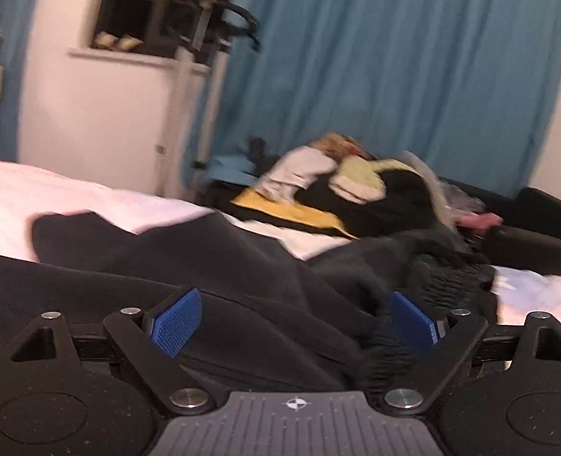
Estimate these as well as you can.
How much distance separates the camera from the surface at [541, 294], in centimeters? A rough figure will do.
62 cm

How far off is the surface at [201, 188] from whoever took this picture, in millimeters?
1230 mm

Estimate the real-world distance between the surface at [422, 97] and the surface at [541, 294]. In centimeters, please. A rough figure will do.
113 cm

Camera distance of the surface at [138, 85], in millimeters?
1415 mm

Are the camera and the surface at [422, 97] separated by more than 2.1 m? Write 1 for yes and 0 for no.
0

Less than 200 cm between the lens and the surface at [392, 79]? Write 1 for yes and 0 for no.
1

